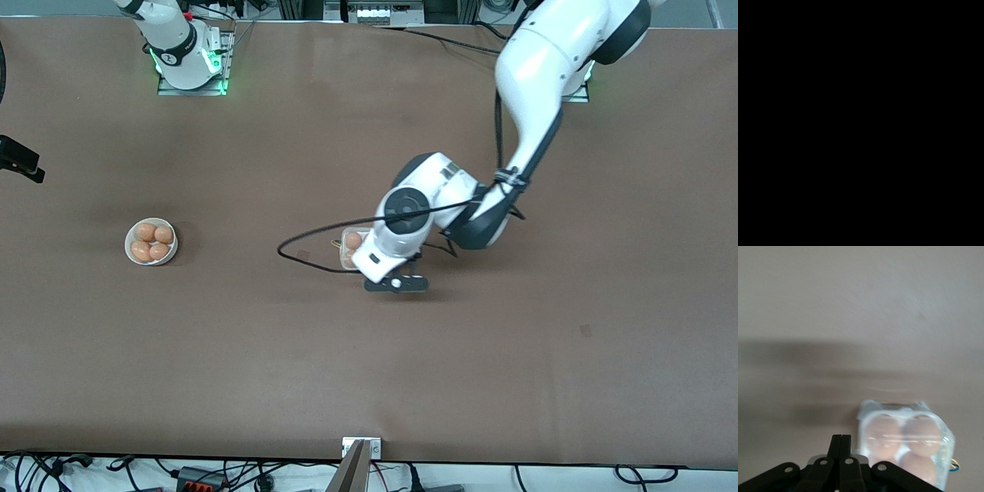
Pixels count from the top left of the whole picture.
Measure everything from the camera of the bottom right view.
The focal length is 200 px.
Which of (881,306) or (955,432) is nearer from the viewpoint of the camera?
(881,306)

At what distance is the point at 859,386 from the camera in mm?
254

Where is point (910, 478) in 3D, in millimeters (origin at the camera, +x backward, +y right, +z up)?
(-99, 25, -55)

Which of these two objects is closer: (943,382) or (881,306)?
(881,306)

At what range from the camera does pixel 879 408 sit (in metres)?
0.247

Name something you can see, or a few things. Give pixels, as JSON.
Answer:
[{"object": "clear plastic egg carton", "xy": [906, 444]}]

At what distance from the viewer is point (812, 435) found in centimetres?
26.2

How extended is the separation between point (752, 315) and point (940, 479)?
0.292m

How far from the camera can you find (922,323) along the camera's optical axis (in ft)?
0.805

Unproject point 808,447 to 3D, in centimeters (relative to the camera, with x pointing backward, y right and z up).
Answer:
(-26.5, -7.1, -10.6)

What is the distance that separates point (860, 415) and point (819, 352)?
0.095m

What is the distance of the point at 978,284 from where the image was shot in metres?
0.242

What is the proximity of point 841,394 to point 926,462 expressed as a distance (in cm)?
13.0

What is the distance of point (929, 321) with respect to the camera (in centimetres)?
24.6

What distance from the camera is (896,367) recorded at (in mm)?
253

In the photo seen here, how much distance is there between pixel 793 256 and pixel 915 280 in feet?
0.464

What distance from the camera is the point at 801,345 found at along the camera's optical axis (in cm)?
23.7
